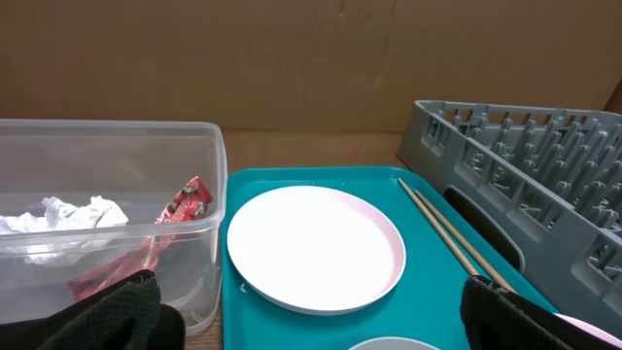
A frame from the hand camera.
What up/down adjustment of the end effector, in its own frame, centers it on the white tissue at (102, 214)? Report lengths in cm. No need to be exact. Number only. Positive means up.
-9
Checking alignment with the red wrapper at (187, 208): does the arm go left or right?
left
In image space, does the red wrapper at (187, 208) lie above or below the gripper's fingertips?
above
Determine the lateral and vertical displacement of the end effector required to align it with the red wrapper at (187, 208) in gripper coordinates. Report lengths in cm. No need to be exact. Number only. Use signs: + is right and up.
[-12, -8]
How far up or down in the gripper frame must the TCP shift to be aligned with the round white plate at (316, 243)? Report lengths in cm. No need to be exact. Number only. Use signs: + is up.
-15
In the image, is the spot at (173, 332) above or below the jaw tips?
below
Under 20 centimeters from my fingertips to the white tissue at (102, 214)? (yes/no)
no
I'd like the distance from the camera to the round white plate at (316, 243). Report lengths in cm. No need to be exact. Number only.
35
